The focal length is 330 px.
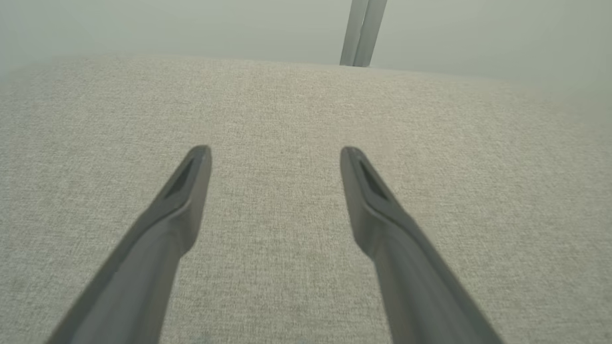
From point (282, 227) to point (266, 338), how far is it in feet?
0.214

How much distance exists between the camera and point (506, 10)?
69.4 cm

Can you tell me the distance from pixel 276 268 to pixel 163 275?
0.418 ft

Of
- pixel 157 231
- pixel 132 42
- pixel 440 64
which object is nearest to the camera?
pixel 157 231

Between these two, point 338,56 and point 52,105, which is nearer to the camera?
point 52,105

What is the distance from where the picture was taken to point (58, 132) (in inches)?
9.87

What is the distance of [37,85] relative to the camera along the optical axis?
1.016ft

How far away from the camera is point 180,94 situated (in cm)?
31.5

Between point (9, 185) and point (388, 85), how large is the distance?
0.377 metres

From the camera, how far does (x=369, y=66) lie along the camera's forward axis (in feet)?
2.485

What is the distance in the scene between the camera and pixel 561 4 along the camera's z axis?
69.5 cm

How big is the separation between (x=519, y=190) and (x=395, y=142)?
0.097 m

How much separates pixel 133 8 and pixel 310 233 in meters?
0.645

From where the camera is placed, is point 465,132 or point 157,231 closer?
point 157,231

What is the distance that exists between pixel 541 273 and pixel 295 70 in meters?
0.307

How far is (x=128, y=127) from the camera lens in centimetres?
26.4

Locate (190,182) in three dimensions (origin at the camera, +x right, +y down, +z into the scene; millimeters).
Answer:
(-31, 3, 85)

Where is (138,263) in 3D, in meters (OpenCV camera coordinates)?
(-0.034, 0.019, 0.065)

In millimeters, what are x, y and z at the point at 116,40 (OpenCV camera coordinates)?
(-410, -285, 638)

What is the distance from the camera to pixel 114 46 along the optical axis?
0.645 metres

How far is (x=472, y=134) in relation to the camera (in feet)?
1.054

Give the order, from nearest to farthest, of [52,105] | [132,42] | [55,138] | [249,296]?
[249,296] → [55,138] → [52,105] → [132,42]

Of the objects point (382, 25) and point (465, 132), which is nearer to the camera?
point (465, 132)
